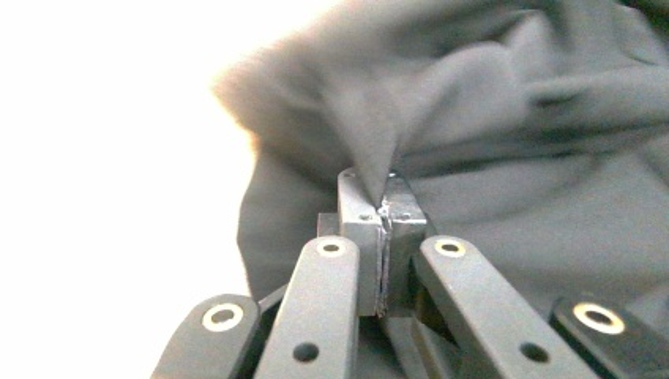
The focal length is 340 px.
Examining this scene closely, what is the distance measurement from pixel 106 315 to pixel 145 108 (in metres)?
0.111

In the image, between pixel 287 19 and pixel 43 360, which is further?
pixel 287 19

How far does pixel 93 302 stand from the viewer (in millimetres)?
151

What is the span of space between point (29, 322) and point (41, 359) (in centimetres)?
1.7

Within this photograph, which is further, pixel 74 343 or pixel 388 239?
pixel 74 343

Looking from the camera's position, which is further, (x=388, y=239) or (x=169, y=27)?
(x=169, y=27)

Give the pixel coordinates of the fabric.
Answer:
(371, 149)

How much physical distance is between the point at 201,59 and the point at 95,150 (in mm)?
82

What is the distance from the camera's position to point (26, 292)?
0.486 ft

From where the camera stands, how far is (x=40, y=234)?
6.24 inches

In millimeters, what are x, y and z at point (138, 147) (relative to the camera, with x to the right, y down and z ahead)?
(-106, -23, 184)

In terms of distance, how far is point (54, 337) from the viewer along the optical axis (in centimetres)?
14.3

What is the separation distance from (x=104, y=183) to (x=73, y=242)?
0.031 m

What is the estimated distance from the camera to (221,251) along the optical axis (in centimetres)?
16.9

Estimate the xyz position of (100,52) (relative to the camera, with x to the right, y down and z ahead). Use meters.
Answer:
(-0.141, -0.082, 0.204)

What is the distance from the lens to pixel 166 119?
193mm

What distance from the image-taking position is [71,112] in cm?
18.6

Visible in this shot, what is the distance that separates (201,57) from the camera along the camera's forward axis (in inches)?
8.42
